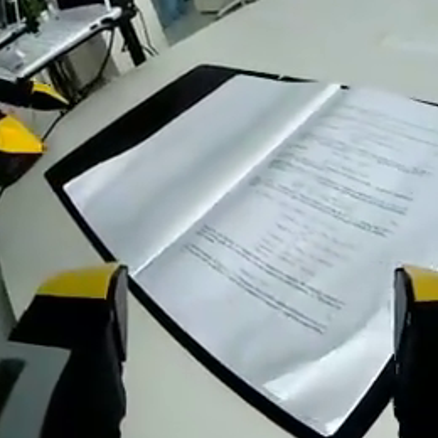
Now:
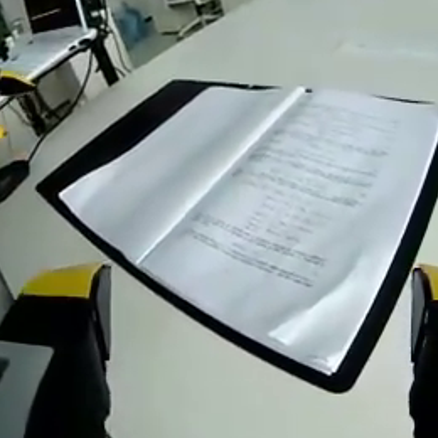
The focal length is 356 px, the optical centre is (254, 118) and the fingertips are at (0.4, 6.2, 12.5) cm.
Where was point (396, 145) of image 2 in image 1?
out of view
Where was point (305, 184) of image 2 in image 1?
[330, 204]
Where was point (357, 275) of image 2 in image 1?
[377, 324]
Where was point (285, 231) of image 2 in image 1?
[300, 260]
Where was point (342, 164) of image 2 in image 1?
[376, 182]
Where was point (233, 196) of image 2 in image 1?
[246, 209]
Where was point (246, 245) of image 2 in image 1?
[254, 271]
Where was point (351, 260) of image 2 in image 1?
[372, 305]
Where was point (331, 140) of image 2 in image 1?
[365, 151]
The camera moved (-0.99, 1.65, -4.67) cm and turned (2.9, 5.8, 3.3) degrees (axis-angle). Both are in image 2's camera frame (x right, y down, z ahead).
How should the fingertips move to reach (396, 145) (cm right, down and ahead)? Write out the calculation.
Same point in image 1: out of view, so can't triangulate
Depth ≈ 32.4 cm
Right of the camera ≈ 13.8 cm
Down from the camera ≈ 2.6 cm
Offset = (right, down, depth) − fingertips = (13.8, 2.6, 32.4) − (0.4, 6.2, 12.5) = (13.4, -3.6, 19.9) cm
Would closing now pinch that exact spot? no
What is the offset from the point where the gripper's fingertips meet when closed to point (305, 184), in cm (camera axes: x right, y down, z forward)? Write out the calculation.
Same point in image 1: (330, 204)
Lens distortion: small
Corrected for the turn = (330, 204) rotated by (-2.9, -5.8, -3.3) degrees = (299, 218)
Disparity in y = 218 − 184 = 34 px
Pixels from centre = 218 − 118 = 100 px
Depth = (focal length × move down − pixels from centre × move ahead) ÷ disparity = (356 × 1.65 − 100 × (-4.67)) ÷ 34 = (587.4 − (-467)) ÷ 34 = 1054.4 ÷ 34 = 31.0 cm
Right of the camera ≈ 4.6 cm
Down from the camera ≈ 5.8 cm
Offset = (right, down, depth) − fingertips = (4.6, 5.8, 31.0) − (0.4, 6.2, 12.5) = (4.2, -0.4, 18.5) cm
Would closing now pinch that exact spot? no
